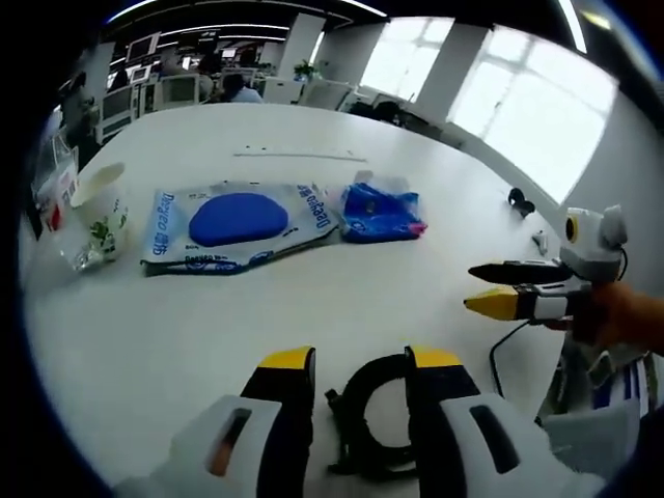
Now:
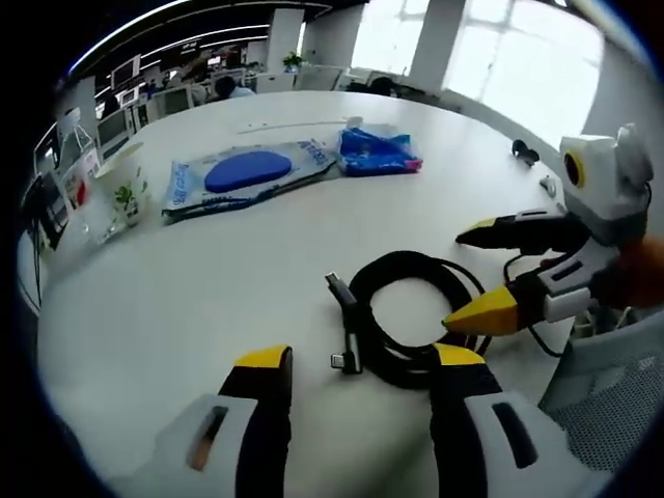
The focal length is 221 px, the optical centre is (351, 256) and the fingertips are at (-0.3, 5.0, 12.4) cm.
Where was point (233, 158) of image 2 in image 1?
[225, 197]
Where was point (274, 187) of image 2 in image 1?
[267, 253]
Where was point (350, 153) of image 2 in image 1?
[353, 212]
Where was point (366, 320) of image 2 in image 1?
[360, 428]
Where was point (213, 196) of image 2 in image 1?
[197, 253]
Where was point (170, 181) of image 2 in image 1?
[151, 216]
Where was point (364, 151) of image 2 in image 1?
[369, 211]
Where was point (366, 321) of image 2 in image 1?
[360, 430]
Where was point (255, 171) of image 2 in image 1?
[248, 224]
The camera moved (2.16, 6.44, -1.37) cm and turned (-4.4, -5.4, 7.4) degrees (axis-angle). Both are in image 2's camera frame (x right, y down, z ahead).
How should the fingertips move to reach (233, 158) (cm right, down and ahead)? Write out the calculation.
Same point in image 1: (225, 197)
Lens distortion: too large to triangulate
Estimated depth ~ 24.3 cm
Right of the camera ~ -15.8 cm
Down from the camera ~ -13.1 cm
From the fingertips = (right, down, depth) - fingertips = (-15.8, -13.1, 24.3) - (-0.3, 5.0, 12.4) = (-15.5, -18.1, 11.9) cm
Between the fingers? no
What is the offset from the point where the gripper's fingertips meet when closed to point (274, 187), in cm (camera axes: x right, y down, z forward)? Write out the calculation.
Same point in image 1: (267, 253)
Lens distortion: too large to triangulate
Estimated depth ~ 21.6 cm
Right of the camera ~ -8.2 cm
Down from the camera ~ -7.3 cm
From the fingertips = (right, down, depth) - fingertips = (-8.2, -7.3, 21.6) - (-0.3, 5.0, 12.4) = (-7.9, -12.3, 9.2) cm
Between the fingers? no
